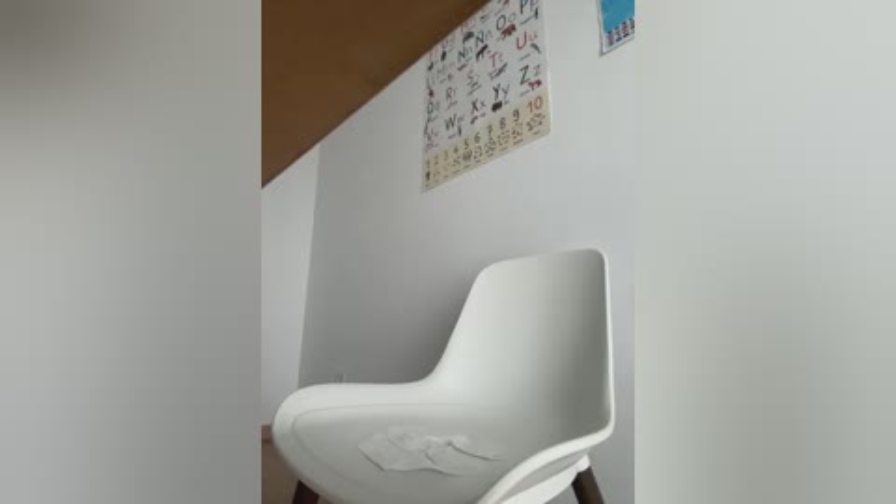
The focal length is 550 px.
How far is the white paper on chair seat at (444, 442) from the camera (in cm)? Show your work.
Opposite edges: (390, 439), (495, 450)
True span ≈ 16.3 cm
Apparent span = sqrt((495 - 390)^2 + (450 - 439)^2) = 106 px
Distance = focal length * true span / apparent span = 550 * 16.3 / 106 = 84.6 cm
